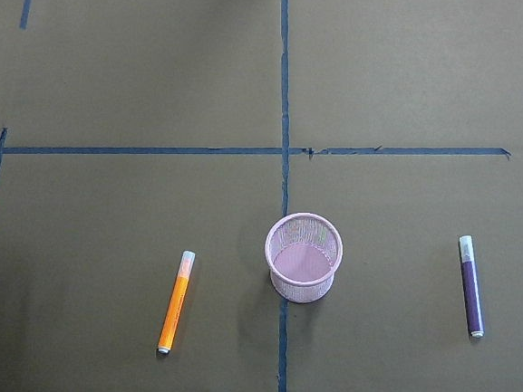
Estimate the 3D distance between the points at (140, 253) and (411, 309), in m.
0.365
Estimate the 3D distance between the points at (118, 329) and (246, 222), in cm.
21.6
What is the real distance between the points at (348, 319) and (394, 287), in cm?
7.4
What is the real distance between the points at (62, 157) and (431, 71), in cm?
55.3
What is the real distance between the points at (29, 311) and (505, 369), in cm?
61.0
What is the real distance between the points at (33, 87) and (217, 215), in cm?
34.5
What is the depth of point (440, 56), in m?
0.964
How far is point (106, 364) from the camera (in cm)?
79.2
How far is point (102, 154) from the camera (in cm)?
89.7
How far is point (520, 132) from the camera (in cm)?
91.6
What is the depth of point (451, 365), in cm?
79.3
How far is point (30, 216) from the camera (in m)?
0.859
